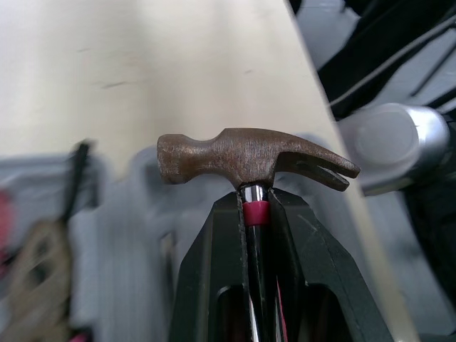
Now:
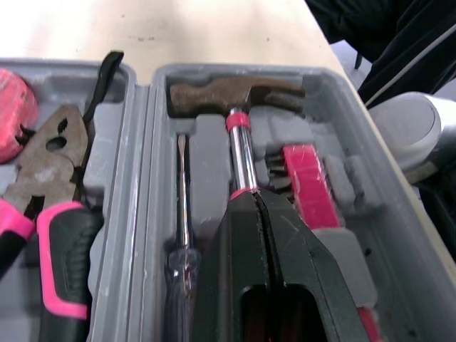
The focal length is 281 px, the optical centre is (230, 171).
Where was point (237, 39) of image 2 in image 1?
[216, 75]
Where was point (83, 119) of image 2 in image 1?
[63, 229]
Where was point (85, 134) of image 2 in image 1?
[69, 253]
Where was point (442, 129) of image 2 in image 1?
[420, 148]
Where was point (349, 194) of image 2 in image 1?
hidden
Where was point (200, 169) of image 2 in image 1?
hidden
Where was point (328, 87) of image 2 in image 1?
hidden
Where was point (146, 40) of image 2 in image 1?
[114, 86]
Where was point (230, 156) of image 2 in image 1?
hidden
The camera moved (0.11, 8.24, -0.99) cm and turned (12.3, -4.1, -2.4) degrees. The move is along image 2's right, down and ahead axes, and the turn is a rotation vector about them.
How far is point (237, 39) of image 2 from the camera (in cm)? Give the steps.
In image 1: (216, 75)
Lens distortion: small
Without the rotation = (216, 75) rotated by (-12.3, 4.1, 2.4) degrees = (239, 139)
Parallax in y = 139 - 39 = 100 px
Pixels from centre = 139 - 171 = -32 px
Depth = (focal length · move down - pixels from centre · move ahead) / parallax = (281 · 8.24 - (-32) · (-0.99)) / 100 = (2315.44 - 31.68) / 100 = 2283.76 / 100 = 22.8 cm
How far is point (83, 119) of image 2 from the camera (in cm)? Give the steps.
In image 1: (63, 229)
Lens distortion: small
Without the rotation = (63, 229) rotated by (-12.3, 4.1, 2.4) degrees = (76, 285)
Parallax in y = 285 - 119 = 166 px
Pixels from centre = 285 - 171 = 114 px
Depth = (focal length · move down - pixels from centre · move ahead) / parallax = (281 · 8.24 - 114 · (-0.99)) / 166 = (2315.44 - (-112.86)) / 166 = 2428.3 / 166 = 14.6 cm
